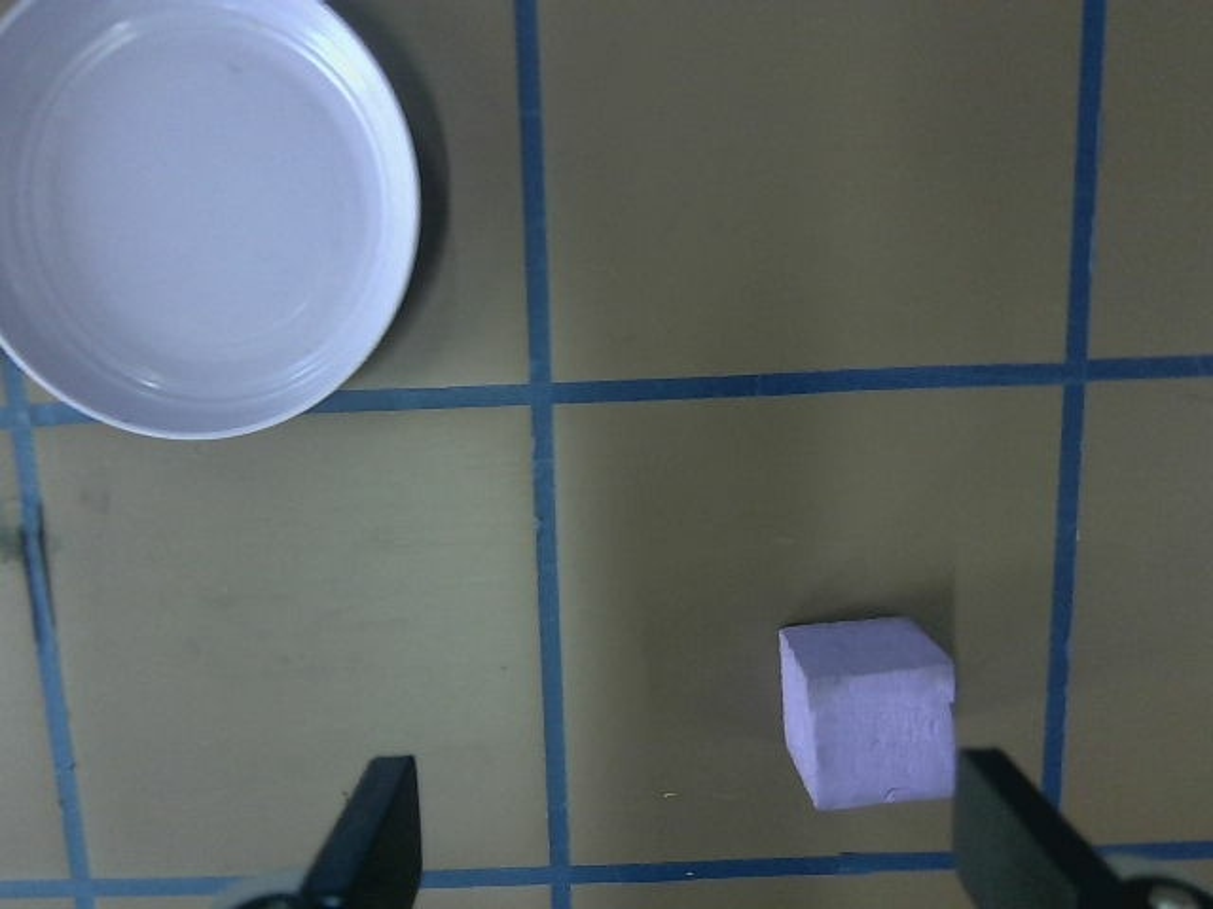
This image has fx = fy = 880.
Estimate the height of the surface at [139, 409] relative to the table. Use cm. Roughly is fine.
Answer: about 2 cm
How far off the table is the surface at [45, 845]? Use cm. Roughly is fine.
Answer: about 0 cm
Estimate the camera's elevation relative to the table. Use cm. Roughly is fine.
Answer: about 40 cm
